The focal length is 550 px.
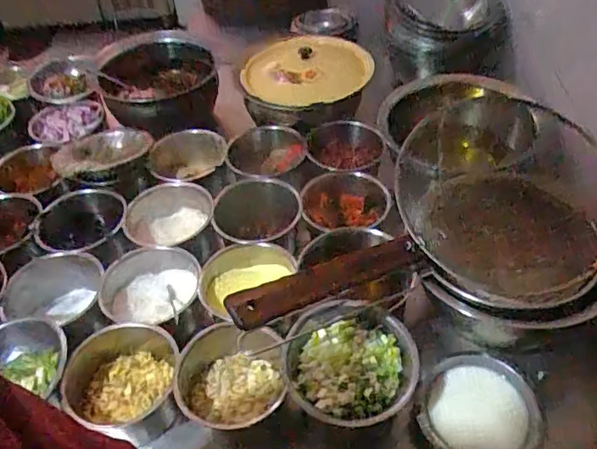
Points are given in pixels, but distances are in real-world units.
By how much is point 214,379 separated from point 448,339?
37.2 cm

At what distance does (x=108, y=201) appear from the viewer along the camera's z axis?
3.221 ft

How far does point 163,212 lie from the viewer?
3.385 feet

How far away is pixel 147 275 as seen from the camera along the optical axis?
90.4 centimetres

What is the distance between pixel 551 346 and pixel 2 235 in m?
0.915

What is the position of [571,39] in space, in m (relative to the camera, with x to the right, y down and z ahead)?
(0.437, -0.295, 0.875)

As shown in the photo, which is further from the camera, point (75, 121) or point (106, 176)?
point (75, 121)

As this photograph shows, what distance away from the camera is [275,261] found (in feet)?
2.879

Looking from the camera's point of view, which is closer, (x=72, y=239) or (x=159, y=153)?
(x=72, y=239)

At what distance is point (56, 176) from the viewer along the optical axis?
1046 mm

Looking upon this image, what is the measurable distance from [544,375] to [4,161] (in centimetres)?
98.4

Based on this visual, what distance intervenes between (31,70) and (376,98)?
859 millimetres

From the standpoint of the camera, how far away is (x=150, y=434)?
2.457 feet

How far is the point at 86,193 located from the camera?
99.1 centimetres

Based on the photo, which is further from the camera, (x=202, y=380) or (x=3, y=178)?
(x=3, y=178)

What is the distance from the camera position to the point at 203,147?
1.065m

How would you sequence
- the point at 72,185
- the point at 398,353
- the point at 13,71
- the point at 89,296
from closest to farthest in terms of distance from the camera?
1. the point at 398,353
2. the point at 89,296
3. the point at 72,185
4. the point at 13,71

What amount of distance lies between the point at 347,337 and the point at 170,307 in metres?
0.300

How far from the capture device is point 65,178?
1.043 metres

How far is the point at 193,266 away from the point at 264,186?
0.731ft

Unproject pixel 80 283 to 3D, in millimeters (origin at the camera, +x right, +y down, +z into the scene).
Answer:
(-367, 100, 931)

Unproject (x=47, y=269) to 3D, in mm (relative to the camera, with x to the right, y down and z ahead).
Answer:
(-421, 75, 927)

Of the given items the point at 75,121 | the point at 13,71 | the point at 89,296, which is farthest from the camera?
the point at 13,71
